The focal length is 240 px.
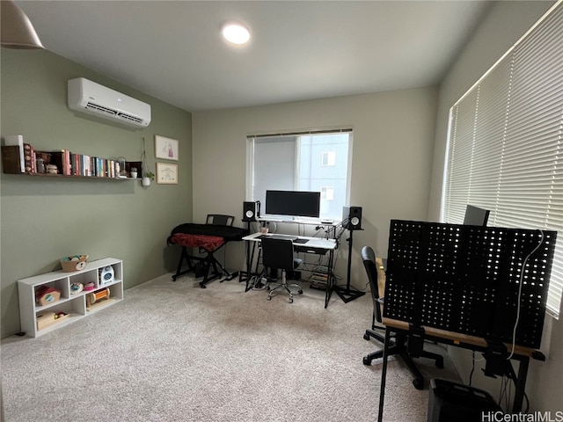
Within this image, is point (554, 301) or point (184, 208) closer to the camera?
point (554, 301)

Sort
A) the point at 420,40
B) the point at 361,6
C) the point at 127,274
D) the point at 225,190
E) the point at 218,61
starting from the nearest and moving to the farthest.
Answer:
1. the point at 361,6
2. the point at 420,40
3. the point at 218,61
4. the point at 127,274
5. the point at 225,190

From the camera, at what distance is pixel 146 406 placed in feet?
4.96

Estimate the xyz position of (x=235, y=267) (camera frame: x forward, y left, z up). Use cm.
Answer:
(417, 81, -100)

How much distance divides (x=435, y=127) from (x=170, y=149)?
3825mm

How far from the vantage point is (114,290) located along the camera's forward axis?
2986mm

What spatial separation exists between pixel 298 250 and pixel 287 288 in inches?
23.3

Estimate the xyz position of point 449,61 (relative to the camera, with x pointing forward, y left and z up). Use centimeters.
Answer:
(239, -169, 151)

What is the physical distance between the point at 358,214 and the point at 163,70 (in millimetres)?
2902

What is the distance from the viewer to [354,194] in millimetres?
3422

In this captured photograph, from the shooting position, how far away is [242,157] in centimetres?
401

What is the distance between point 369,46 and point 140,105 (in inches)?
109

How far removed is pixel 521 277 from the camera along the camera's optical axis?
3.50ft

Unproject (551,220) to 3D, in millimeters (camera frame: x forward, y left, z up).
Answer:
(1084, -1230, -42)

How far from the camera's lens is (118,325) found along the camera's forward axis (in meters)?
2.42

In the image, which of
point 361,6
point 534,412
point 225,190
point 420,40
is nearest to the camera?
point 534,412

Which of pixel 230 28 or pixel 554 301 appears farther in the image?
pixel 230 28

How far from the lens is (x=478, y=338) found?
1.15 m

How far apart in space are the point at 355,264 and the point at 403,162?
1558 mm

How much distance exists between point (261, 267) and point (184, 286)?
1.24 meters

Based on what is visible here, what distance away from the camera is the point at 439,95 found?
9.59 ft

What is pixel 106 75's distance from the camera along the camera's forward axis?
9.36 ft

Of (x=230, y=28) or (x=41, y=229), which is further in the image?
(x=41, y=229)
